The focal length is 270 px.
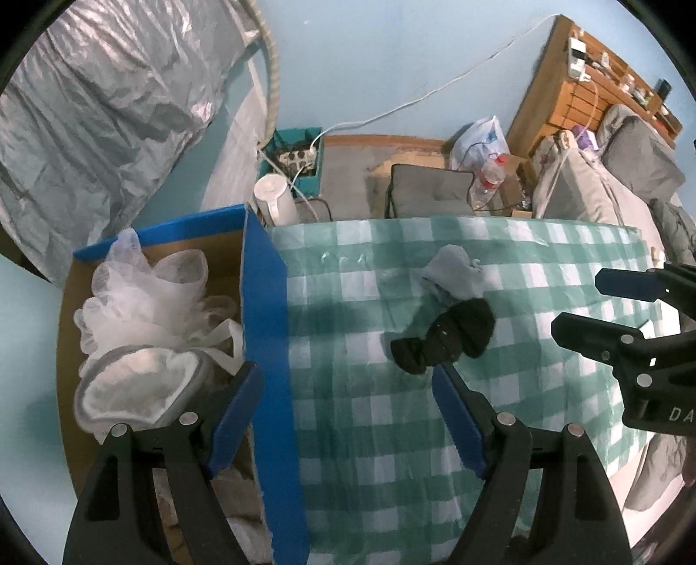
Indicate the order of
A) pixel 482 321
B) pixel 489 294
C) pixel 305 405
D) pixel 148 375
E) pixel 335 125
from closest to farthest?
pixel 148 375
pixel 482 321
pixel 305 405
pixel 489 294
pixel 335 125

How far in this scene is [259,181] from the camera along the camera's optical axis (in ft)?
2.846

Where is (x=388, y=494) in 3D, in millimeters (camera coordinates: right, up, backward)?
(40, -190, -196)

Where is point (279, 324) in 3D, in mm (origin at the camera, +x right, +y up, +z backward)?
(-55, -27, -217)

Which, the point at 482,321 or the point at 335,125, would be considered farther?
the point at 335,125

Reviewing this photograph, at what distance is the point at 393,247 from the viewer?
269mm

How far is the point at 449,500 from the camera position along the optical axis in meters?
0.189

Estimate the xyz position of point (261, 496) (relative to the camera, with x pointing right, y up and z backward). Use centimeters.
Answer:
(-4.5, -10.8, -10.6)

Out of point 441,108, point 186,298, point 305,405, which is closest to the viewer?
point 186,298

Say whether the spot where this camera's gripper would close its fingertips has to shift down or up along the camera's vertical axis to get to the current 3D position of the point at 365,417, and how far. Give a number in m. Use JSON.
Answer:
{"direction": "down", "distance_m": 0.078}

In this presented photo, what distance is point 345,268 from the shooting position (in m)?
0.264

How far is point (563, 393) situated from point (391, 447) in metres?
0.208

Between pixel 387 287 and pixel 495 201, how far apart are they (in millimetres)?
1056

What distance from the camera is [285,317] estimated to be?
0.245 meters

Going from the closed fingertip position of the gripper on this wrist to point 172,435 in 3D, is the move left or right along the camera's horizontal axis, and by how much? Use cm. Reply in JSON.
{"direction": "left", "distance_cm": 5.4}

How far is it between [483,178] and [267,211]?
0.860 metres

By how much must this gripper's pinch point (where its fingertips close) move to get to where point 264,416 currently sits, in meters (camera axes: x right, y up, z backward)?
(-0.048, -0.039, -0.012)

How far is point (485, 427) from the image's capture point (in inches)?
2.65

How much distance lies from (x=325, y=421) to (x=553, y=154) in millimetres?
1192

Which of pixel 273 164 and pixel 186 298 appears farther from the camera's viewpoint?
pixel 273 164

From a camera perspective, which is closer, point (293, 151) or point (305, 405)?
point (305, 405)

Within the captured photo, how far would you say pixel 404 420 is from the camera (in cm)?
21.9

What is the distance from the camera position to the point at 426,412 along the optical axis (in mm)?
220

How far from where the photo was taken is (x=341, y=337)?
245mm

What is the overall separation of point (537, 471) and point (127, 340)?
399 mm

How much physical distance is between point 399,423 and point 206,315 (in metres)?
0.189

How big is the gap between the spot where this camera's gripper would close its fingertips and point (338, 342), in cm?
11.4
